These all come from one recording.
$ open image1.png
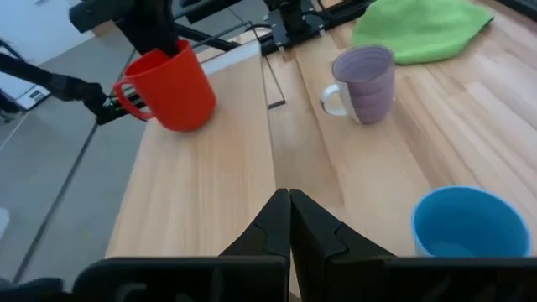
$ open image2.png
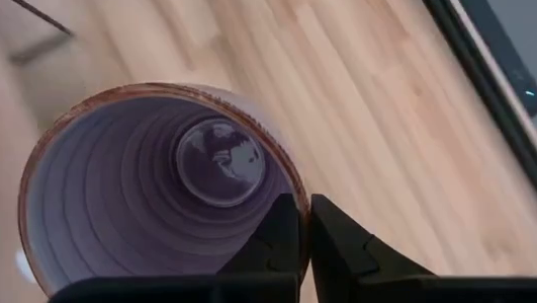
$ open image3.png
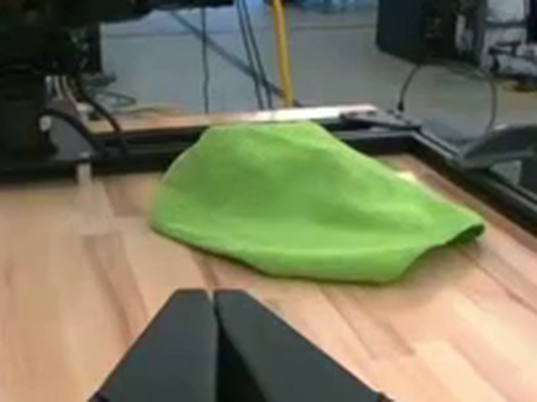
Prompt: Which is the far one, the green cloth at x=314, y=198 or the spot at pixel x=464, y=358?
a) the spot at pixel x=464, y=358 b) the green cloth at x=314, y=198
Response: b)

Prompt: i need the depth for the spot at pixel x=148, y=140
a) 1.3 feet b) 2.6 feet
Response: b)

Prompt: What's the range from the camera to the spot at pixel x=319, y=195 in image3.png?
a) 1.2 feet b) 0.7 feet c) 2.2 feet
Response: c)

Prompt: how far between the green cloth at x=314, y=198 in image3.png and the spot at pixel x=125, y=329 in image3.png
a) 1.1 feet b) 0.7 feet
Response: b)

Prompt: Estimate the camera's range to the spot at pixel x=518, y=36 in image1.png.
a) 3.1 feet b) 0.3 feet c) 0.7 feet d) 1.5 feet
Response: d)

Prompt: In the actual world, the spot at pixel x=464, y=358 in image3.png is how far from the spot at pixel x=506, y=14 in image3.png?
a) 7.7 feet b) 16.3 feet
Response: b)

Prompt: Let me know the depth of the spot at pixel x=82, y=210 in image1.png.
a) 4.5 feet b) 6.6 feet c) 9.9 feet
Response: b)

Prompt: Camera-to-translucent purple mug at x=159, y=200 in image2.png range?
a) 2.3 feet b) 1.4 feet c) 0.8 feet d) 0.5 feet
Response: d)

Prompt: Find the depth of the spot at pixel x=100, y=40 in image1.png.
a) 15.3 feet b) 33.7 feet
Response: a)

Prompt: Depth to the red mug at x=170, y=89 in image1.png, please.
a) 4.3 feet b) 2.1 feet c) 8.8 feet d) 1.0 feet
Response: d)

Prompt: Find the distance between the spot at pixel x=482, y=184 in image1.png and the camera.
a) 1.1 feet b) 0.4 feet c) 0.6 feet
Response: a)

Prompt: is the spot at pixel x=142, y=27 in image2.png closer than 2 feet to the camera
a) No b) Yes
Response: b)

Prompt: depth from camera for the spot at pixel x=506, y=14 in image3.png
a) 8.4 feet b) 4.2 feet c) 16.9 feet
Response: c)

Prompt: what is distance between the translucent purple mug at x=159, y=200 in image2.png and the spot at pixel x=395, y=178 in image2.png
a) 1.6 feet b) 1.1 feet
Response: b)

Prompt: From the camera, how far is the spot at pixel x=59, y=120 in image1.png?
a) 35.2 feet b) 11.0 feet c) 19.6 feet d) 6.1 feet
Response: b)

